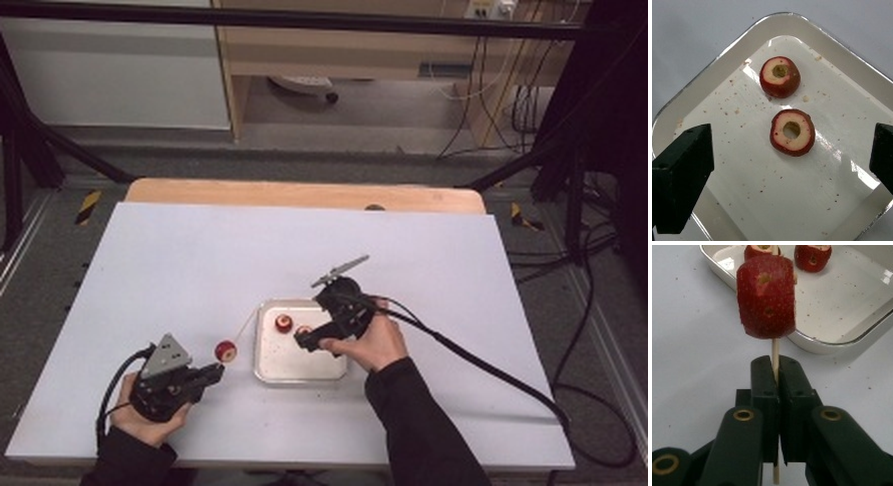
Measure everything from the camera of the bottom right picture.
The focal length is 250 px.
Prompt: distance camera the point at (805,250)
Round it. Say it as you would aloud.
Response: twenty centimetres

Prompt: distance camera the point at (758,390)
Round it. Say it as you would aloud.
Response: eight centimetres

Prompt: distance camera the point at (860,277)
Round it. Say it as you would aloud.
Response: twenty-two centimetres

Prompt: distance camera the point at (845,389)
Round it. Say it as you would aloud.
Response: sixteen centimetres

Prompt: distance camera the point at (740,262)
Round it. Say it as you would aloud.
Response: twenty-one centimetres

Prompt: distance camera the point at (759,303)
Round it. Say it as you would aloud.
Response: seven centimetres

